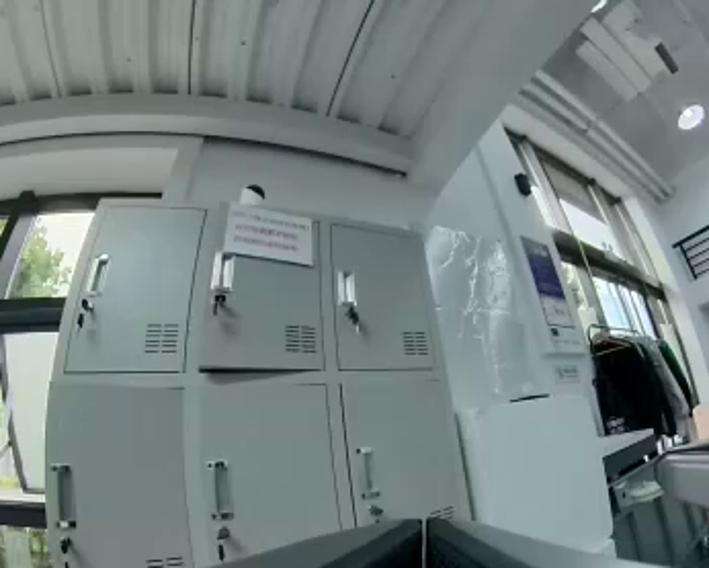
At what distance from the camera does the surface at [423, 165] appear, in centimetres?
183.0cm
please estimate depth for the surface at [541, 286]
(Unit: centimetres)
186.8cm
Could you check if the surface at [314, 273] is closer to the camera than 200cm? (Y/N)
Y
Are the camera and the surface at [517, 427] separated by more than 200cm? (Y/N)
N
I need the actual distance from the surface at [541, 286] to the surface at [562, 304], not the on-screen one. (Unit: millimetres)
213mm
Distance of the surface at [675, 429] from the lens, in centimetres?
118.8cm
